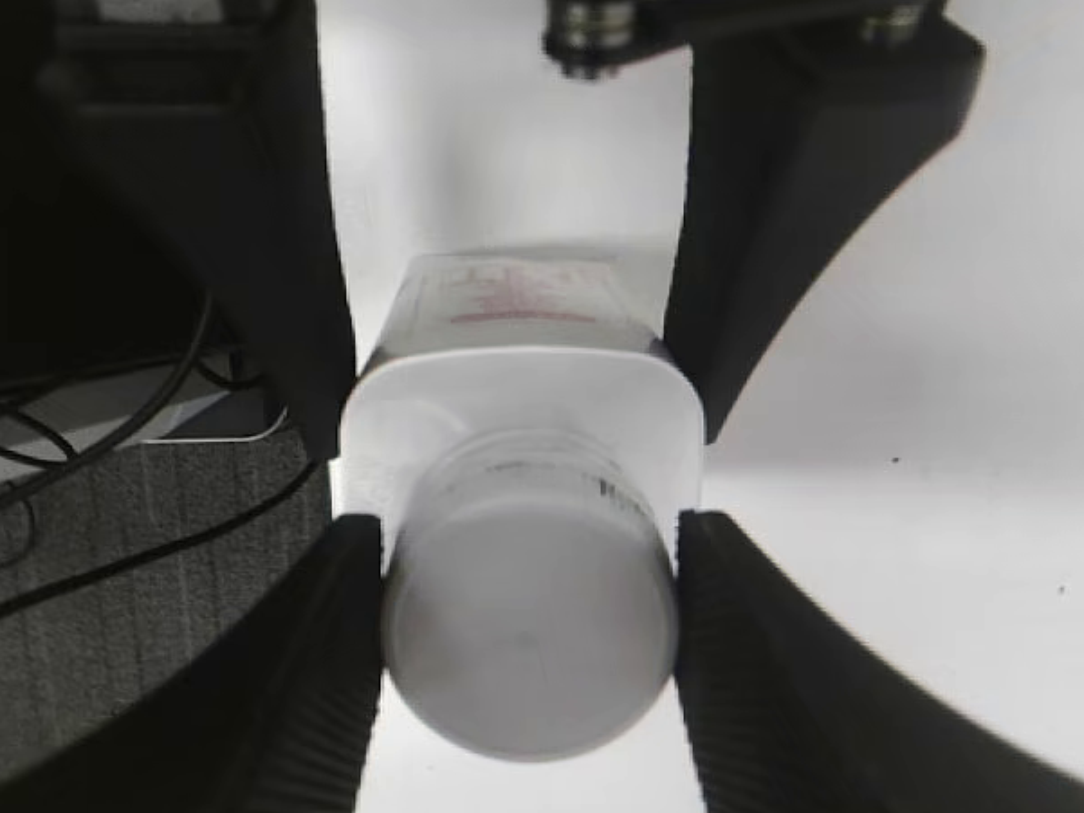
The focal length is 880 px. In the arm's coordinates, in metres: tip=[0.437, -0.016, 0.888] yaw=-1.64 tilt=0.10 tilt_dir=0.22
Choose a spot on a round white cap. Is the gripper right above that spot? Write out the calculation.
Round white cap: at (529, 635)
Going straight down, the gripper lands at: (533, 582)
Error right in the image ≈ 0.000 m
Error up in the image ≈ -0.003 m
Image right, in the arm's axes = (cos(yaw), sin(yaw)) = (cos(-1.64), sin(-1.64)) = (-0.069, -0.998)
Image up, in the arm's axes = (-sin(yaw), cos(yaw)) = (0.998, -0.069)
Move = error right · image right + error up · image up = 0.000 · (-0.069, -0.998) + (-0.003) · (0.998, -0.069) = (-0.003, 0.000) m
New position = tip + move = (0.437, -0.016) + (-0.003, 0.000) = (0.434, -0.016) m
Length of the move = √((-0.003)² + 0.000²) = 0.003 m
Lined up (within 0.02 m)? 0.003 < 0.02, so yes
